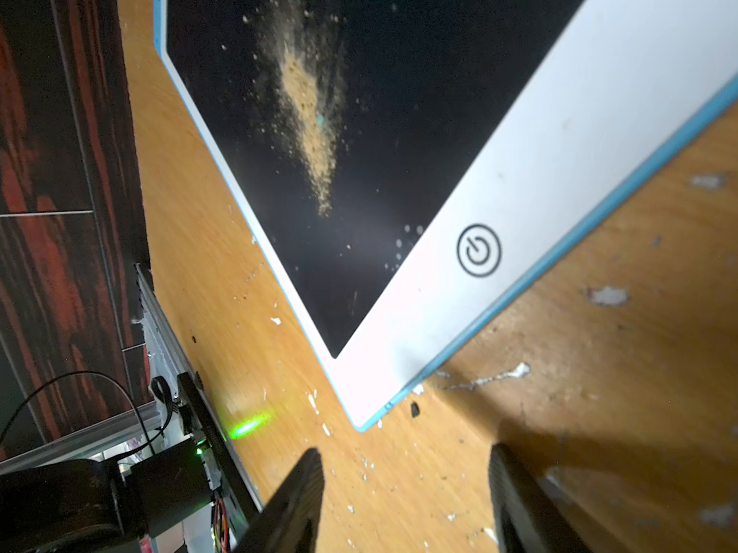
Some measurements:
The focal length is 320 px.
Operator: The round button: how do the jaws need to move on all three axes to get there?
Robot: 0.021 meters right / 0.057 meters up / 0.018 meters forward
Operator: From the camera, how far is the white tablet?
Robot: 0.090 meters
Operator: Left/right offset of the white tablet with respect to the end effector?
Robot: 0.009 meters right
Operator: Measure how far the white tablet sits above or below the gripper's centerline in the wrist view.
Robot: 0.081 meters up
